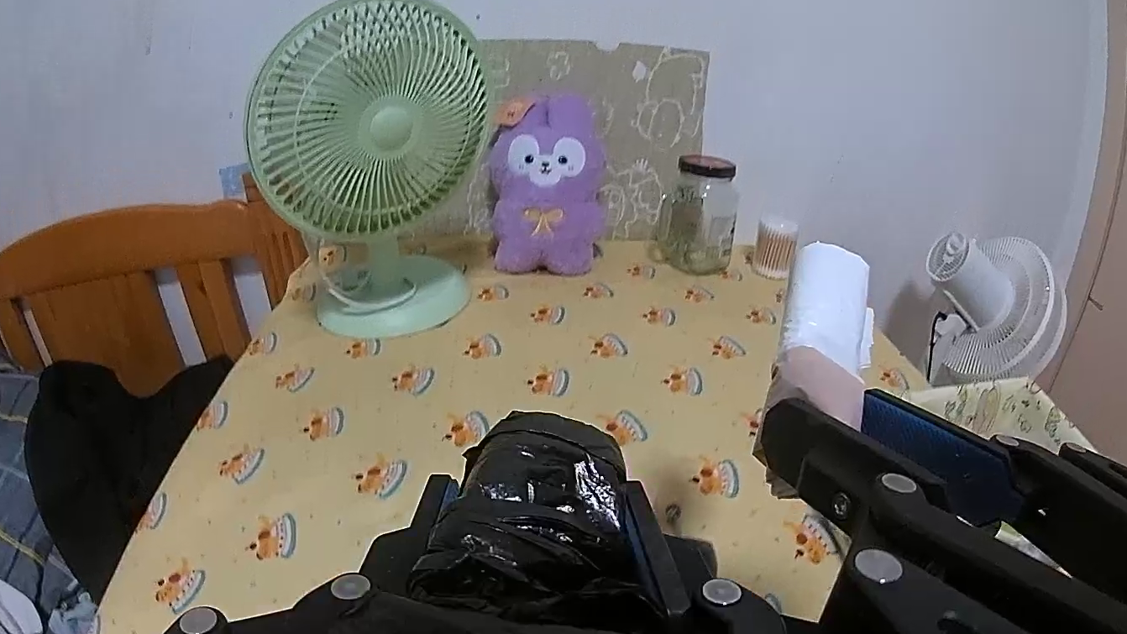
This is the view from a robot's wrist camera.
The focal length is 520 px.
> Shove the purple plush rabbit away from the green desk fan: does it go right or left in this picture?
right
> If you stuck a marker halfway between the purple plush rabbit and the green desk fan, which side of the marker would the purple plush rabbit be on, right or left?
right
